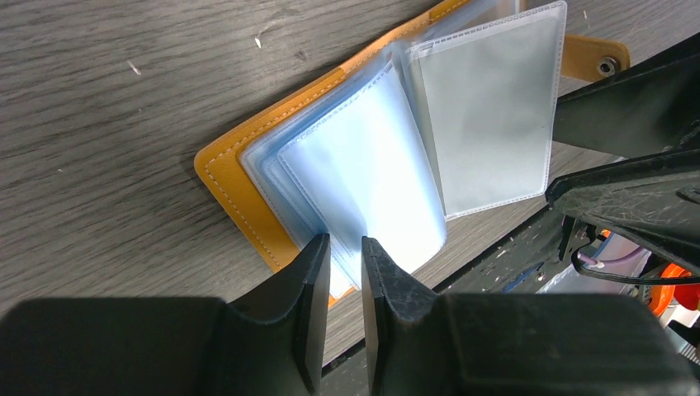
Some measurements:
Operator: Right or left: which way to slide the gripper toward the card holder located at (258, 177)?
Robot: left
